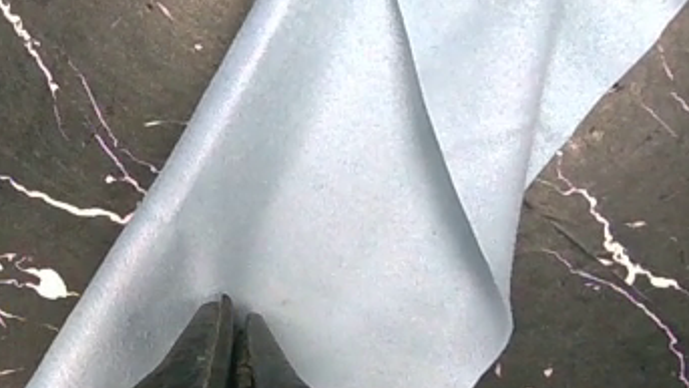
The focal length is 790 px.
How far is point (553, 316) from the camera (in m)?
0.148
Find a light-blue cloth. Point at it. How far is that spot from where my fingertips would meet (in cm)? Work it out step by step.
Where the fingertips would meet: pixel (227, 326), depth ≈ 14.9 cm
Light-blue cloth: pixel (448, 15), depth ≈ 13.3 cm
Ahead = object depth - fingertip depth = 13.3 - 14.9 = -1.6 cm
Right of the fingertips ≈ 3.8 cm
Down from the fingertips ≈ -5.4 cm
Distance = √(ahead² + right² + down²) = √((-1.6)² + 3.8² + (-5.4)²) = 6.8 cm
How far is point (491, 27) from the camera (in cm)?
13.2
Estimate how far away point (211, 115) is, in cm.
14.1
